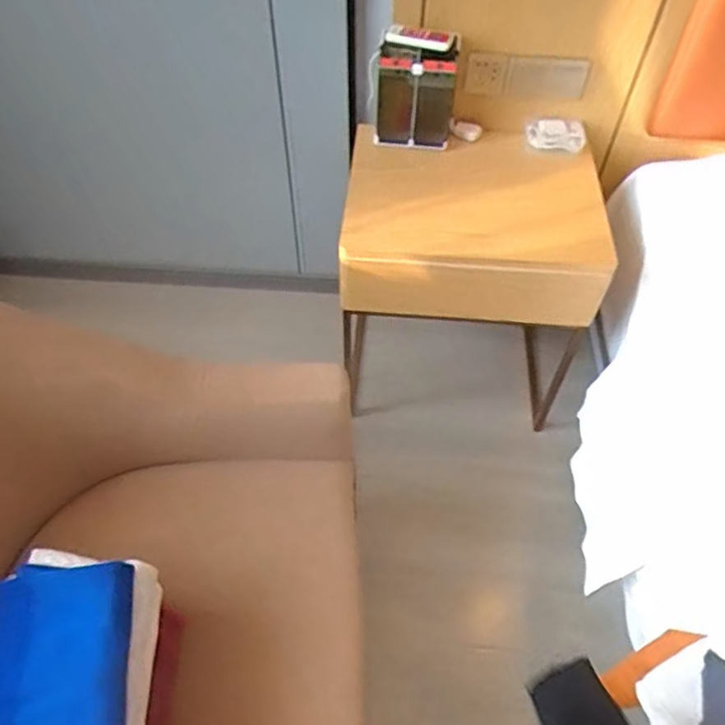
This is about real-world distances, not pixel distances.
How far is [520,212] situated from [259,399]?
2.137ft

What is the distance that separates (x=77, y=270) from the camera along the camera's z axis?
190.2cm

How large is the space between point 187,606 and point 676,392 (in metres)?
0.98

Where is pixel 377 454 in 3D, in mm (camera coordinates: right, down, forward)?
(41, 249, 1666)

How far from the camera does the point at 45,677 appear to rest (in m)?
0.74

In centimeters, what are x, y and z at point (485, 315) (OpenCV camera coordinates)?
(26.1, -10.1, 131.8)

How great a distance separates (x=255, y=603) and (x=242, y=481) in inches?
7.91

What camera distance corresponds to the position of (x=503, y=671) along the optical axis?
1.35 meters

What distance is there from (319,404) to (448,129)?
0.74 m

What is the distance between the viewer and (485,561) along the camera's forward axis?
1508mm

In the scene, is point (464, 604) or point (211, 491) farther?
point (464, 604)

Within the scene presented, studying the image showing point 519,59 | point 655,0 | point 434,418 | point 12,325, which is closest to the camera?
point 12,325

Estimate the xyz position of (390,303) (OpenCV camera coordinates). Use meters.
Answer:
(0.060, -0.125, 1.314)

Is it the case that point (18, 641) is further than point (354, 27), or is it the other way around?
point (354, 27)

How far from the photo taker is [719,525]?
99.4 centimetres

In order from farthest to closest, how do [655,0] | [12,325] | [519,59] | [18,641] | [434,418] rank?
1. [434,418]
2. [519,59]
3. [655,0]
4. [12,325]
5. [18,641]

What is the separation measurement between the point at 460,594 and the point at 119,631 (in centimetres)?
88.9

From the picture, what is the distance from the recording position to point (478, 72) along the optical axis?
133.9 centimetres

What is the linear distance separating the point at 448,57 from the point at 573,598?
1198 millimetres

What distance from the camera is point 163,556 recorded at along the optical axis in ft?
3.30

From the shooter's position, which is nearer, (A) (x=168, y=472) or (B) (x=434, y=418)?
(A) (x=168, y=472)

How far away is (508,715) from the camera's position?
4.265 feet

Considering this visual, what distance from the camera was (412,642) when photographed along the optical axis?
135.5 centimetres
